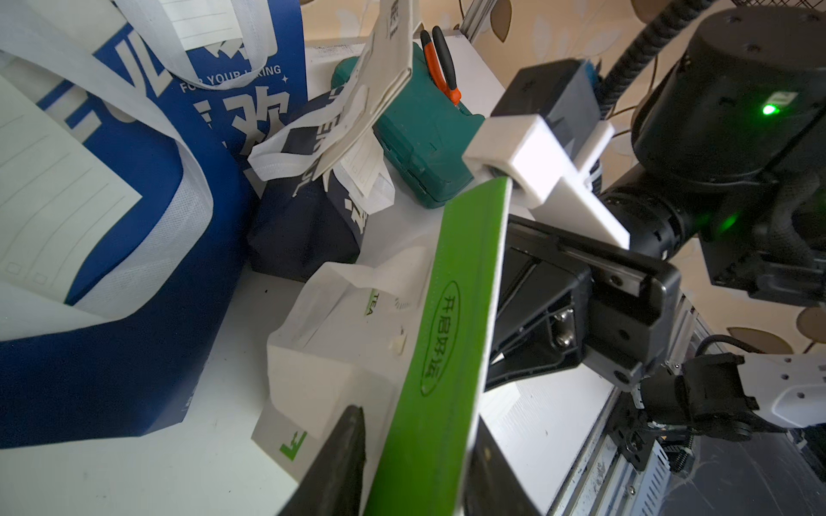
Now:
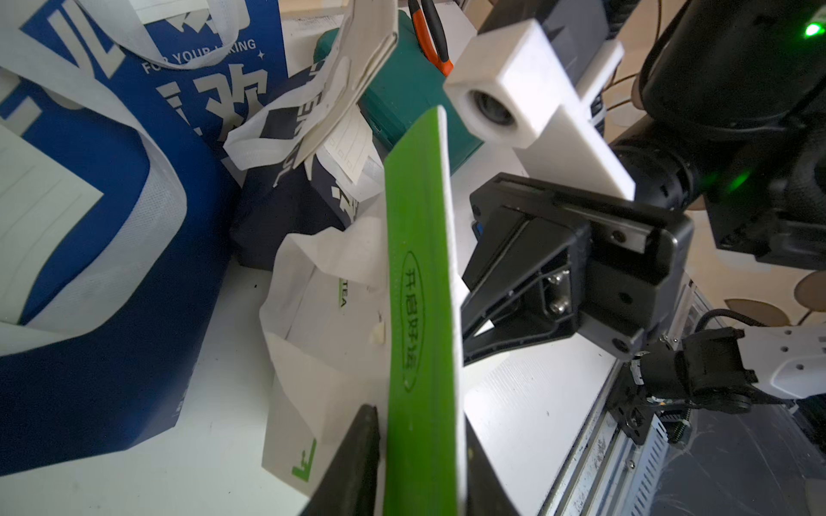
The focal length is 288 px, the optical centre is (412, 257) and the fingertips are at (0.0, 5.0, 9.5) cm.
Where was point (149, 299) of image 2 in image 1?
[173, 294]
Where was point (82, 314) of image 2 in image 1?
[118, 302]
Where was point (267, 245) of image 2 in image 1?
[281, 252]
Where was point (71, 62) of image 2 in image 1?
[129, 82]
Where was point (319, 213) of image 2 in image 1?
[332, 223]
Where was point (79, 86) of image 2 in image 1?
[135, 103]
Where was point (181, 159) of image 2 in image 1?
[211, 169]
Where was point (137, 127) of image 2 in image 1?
[178, 139]
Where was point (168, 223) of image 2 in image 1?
[195, 226]
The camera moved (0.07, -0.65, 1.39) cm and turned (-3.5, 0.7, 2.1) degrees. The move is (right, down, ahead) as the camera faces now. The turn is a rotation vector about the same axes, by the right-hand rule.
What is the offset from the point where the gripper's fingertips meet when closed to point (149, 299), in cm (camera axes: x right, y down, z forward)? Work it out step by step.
In image 1: (173, 294)
Lens distortion: small
With the camera's turn undone = (173, 294) rotated by (3.5, -0.7, -2.1) degrees = (170, 285)
Shift in x = 170 - 149 = 21 px
Pixels from centre = 170 - 412 = -242 px
Depth = (focal length * move right - pixels from centre * move ahead) / shift = (288 * 0.07 - (-242) * 1.39) / 21 = (20.16 - (-336.38)) / 21 = 356.54 / 21 = 17.0 cm
Right of the camera ~ -15.6 cm
Down from the camera ~ 2.3 cm
Offset = (right, down, depth) - fingertips = (-15.6, 2.3, 17.0) - (0.0, 5.0, 9.5) = (-15.6, -2.7, 7.5) cm
Is that point where the fingertips would close? no
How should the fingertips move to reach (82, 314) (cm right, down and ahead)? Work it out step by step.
In image 1: (118, 302)
Lens distortion: small
With the camera's turn undone = (118, 302) rotated by (3.5, -0.7, -2.1) degrees = (115, 295)
Shift in x = 115 - 82 = 33 px
Pixels from centre = 115 - 412 = -297 px
Depth = (focal length * move right - pixels from centre * move ahead) / shift = (288 * 0.07 - (-297) * 1.39) / 33 = (20.16 - (-412.83)) / 33 = 432.99 / 33 = 13.1 cm
Right of the camera = (x - centre x) * depth / focal length = (82 - 412) * 13.1 / 288 = -15.0 cm
Down from the camera = (y - centre y) * depth / focal length = (314 - 257) * 13.1 / 288 = 2.6 cm
Offset = (right, down, depth) - fingertips = (-15.0, 2.6, 13.1) - (0.0, 5.0, 9.5) = (-15.0, -2.4, 3.6) cm
Is that point where the fingertips would close? no
